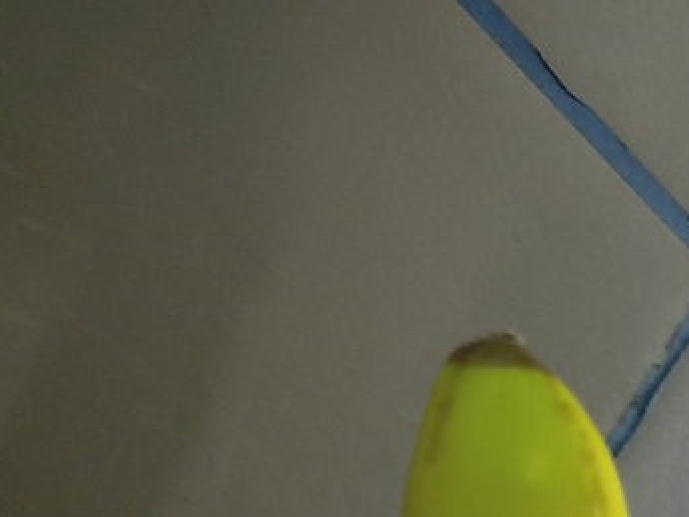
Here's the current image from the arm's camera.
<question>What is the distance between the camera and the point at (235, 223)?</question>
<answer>That's 11.3 inches.</answer>
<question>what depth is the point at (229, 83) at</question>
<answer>That's 11.4 inches.</answer>
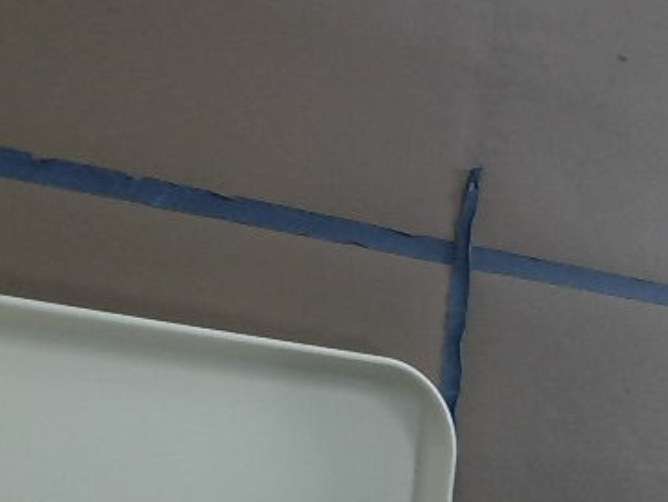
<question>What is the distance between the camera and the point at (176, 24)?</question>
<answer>That's 12.4 inches.</answer>
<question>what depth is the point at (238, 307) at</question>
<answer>That's 12.2 inches.</answer>
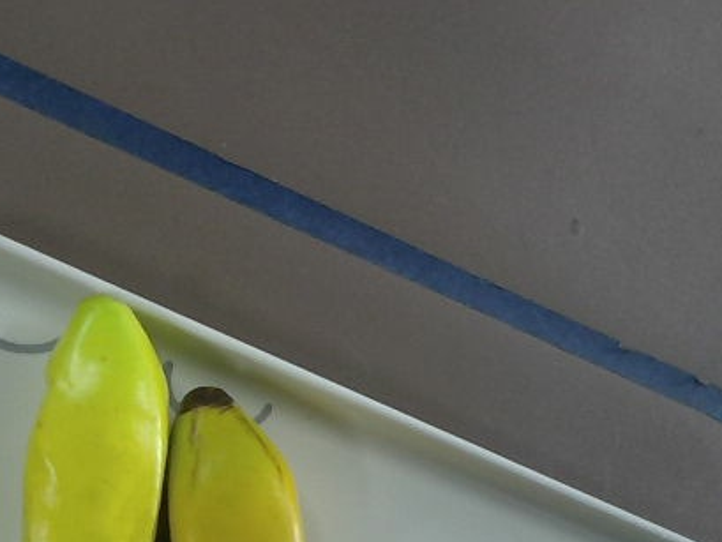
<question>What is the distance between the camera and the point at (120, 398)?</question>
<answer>That's 7.2 inches.</answer>
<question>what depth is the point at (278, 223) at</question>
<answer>That's 9.0 inches.</answer>
